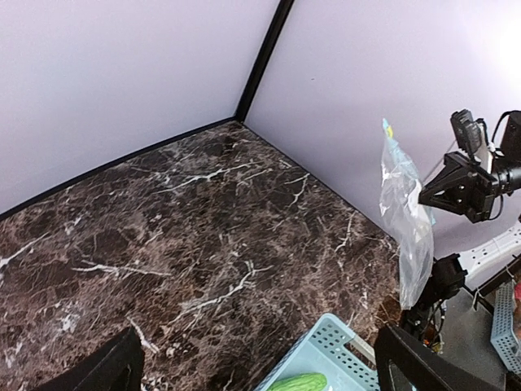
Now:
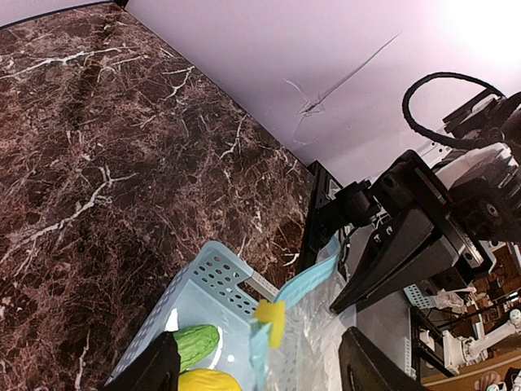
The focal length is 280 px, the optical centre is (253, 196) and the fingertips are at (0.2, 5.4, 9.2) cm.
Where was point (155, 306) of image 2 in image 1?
[282, 358]
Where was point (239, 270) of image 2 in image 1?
[345, 333]
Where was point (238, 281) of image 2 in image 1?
[344, 342]
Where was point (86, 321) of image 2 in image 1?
[232, 364]
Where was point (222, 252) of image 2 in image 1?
[334, 320]
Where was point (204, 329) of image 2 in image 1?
[316, 375]
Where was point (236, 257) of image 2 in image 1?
[344, 326]
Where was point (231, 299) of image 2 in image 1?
[338, 356]
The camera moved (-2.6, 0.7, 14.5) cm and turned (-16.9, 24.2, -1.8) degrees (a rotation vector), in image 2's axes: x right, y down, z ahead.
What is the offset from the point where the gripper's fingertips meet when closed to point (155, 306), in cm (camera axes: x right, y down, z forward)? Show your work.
In image 1: (282, 358)
Lens distortion: too large to triangulate
Depth ≈ 28.4 cm
Right of the camera ≈ -10.9 cm
Down from the camera ≈ 12.3 cm
From the fingertips = (right, down, depth) − fingertips = (-10.9, 12.3, 28.4) − (0.2, 5.4, 9.2) = (-11.1, 6.9, 19.2) cm
If I closed now, would that point be between the fingertips? no
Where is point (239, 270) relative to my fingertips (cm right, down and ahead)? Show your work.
In image 1: (345, 333)
Lens distortion: too large to triangulate
Depth ≈ 30.2 cm
Right of the camera = (x − centre x) × depth / focal length = (239 − 253) × 30.2 / 280 = -1.5 cm
Down from the camera = (y − centre y) × depth / focal length = (270 − 196) × 30.2 / 280 = 8.0 cm
From the fingertips = (right, down, depth) − fingertips = (-1.5, 8.0, 30.2) − (0.2, 5.4, 9.2) = (-1.7, 2.6, 21.0) cm
If I closed now, would that point be between the fingertips? no
